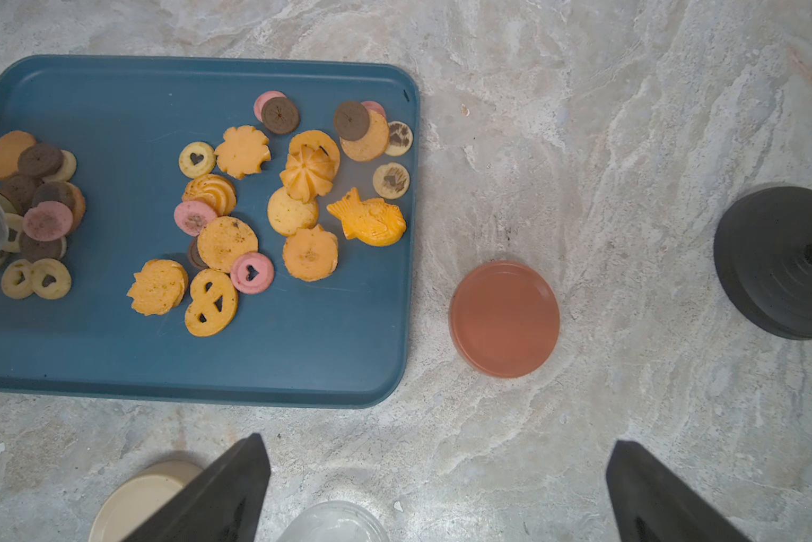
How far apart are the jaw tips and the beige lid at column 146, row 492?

It measures 29.1 cm.

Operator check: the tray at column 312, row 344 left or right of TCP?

Hmm, left.

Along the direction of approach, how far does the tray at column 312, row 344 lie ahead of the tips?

About 15.9 cm along the axis.

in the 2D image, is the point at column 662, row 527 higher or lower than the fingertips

In the 2D image, the point at column 662, row 527 appears lower than the fingertips.

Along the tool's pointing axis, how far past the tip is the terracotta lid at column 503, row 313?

Roughly 15.9 cm.

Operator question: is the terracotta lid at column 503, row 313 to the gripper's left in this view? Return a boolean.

False

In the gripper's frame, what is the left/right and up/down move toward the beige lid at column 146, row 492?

It's 21.3 cm left and 17.4 cm down in the gripper's frame.

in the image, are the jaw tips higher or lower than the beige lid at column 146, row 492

In the image, the jaw tips appear higher than the beige lid at column 146, row 492.

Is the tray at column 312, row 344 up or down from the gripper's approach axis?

To aim directly at the tray at column 312, row 344, the end effector must shift, in its own frame, down.

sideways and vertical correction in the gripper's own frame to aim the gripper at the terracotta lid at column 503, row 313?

Shift 4.9 cm right and 7.1 cm down.

